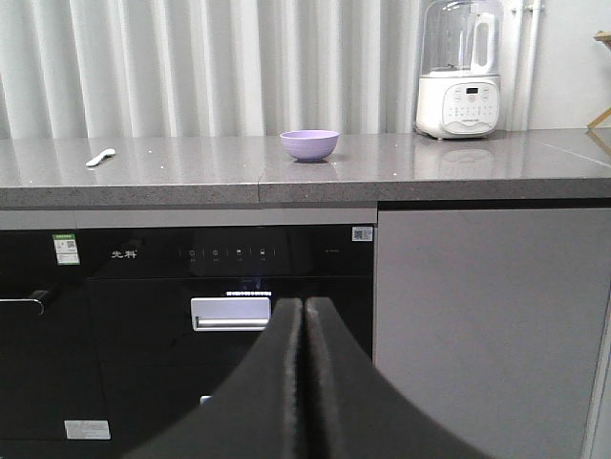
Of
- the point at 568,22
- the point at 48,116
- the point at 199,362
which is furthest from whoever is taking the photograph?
the point at 48,116

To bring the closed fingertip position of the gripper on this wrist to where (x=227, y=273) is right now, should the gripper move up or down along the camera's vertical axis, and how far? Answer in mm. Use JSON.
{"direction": "down", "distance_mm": 82}

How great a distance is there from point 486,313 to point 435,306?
10.2 centimetres

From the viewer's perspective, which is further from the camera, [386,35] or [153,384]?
[386,35]

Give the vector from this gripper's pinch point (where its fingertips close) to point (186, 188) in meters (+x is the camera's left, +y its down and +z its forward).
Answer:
(0.216, -0.079, 0.753)

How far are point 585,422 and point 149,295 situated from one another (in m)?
0.969

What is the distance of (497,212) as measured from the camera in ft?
2.956

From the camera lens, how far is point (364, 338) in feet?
3.196

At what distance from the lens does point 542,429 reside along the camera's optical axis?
3.464 feet

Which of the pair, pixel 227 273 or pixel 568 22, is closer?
pixel 227 273

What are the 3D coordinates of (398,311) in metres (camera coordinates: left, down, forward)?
(-0.190, 0.193, 0.961)

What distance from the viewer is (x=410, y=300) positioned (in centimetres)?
96.9

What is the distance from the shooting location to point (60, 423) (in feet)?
3.591

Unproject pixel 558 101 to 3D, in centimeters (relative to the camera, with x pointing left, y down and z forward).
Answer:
(-76.5, -34.3, 144.6)

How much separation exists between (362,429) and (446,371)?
41.07 inches

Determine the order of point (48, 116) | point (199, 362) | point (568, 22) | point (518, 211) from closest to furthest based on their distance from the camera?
1. point (518, 211)
2. point (199, 362)
3. point (568, 22)
4. point (48, 116)

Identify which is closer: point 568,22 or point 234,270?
point 234,270

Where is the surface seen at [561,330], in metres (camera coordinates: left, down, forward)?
(-0.522, 0.233, 0.974)

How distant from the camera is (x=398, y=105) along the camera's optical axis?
59.36 inches

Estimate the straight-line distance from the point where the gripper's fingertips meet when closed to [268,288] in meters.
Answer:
0.818

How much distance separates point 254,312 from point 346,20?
93.0 centimetres

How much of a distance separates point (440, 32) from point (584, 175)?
2.185 feet

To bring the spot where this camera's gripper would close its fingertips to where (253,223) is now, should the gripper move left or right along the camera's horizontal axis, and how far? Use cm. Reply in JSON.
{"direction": "left", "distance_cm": 9.6}

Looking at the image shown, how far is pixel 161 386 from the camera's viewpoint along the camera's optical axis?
1011 mm

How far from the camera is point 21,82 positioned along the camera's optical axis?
144.7 centimetres

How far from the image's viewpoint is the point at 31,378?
3.457 ft

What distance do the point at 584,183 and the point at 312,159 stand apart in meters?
0.532
